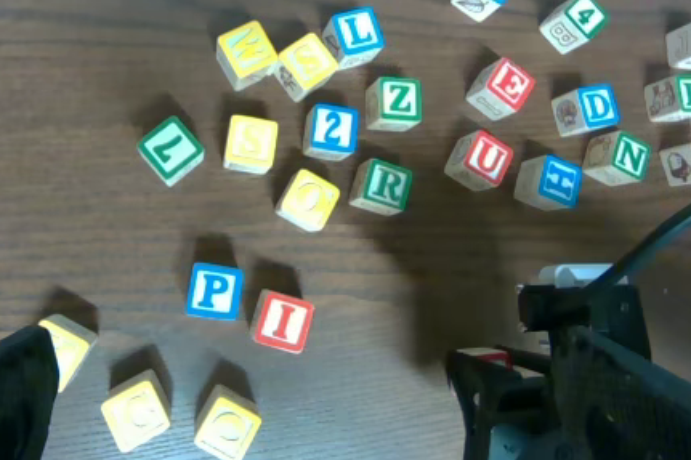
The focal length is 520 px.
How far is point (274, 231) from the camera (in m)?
0.353
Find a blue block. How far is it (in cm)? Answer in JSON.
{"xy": [217, 279], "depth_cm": 31.1}
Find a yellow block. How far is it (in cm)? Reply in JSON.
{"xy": [133, 411], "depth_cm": 29.1}
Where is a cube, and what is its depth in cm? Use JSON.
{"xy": [170, 148], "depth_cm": 31.7}
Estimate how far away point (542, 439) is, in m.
0.244
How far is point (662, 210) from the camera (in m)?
0.415
